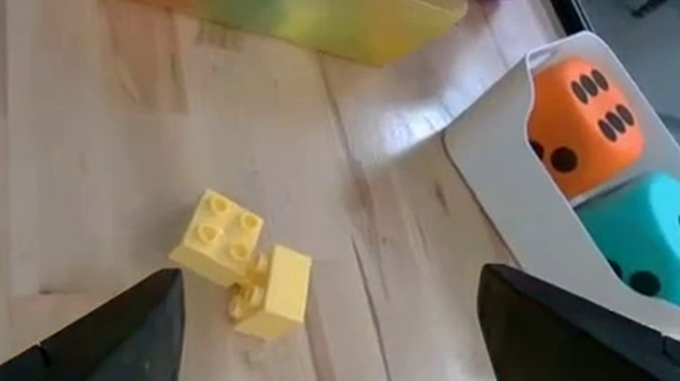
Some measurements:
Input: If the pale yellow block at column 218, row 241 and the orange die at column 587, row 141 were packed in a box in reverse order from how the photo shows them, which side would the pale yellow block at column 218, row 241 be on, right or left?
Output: right
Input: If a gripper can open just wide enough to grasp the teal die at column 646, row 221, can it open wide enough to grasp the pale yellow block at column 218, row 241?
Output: yes
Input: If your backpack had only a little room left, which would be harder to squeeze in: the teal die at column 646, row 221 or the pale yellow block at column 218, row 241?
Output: the teal die
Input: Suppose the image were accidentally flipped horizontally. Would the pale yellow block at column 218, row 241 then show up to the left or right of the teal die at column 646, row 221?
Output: right
